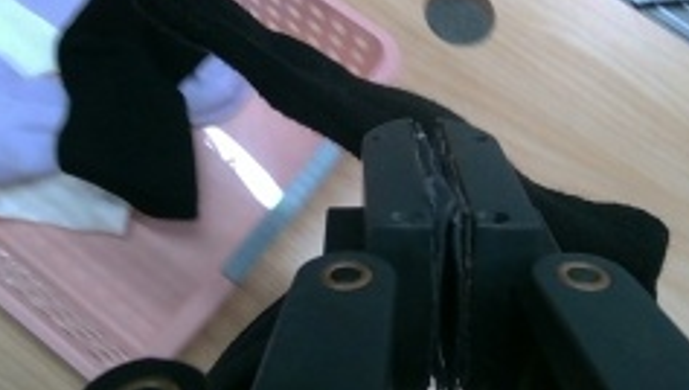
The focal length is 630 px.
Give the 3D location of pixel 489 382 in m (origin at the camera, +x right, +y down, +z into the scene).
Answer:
(0.019, 0.024, 0.083)

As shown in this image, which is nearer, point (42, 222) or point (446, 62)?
point (42, 222)

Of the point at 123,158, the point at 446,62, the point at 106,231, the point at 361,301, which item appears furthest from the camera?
the point at 446,62

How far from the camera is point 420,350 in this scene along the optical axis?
8.1 centimetres

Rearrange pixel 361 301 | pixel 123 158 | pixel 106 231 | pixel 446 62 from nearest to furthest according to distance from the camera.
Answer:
pixel 361 301 < pixel 123 158 < pixel 106 231 < pixel 446 62

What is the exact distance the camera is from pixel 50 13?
392 millimetres

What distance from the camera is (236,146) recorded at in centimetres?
38.6

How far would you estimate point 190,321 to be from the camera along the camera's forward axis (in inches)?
11.07

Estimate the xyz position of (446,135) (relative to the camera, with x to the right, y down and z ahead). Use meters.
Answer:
(0.018, -0.011, 0.110)

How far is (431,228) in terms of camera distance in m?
0.08

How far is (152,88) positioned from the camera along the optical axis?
0.36m

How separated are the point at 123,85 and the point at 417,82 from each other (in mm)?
179

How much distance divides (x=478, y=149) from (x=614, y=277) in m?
0.03

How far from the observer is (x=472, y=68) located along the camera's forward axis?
41.2 centimetres

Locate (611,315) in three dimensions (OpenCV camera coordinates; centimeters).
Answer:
(2.7, 1.2, 6.5)

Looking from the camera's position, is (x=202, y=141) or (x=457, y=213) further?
(x=202, y=141)

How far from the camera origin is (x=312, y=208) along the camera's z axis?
381mm

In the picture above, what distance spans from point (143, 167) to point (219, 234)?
0.195ft

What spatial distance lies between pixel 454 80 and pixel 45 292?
273mm

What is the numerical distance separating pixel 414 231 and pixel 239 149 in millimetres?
317

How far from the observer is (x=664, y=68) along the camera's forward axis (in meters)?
0.42

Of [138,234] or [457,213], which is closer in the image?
[457,213]

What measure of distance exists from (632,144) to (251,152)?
247mm
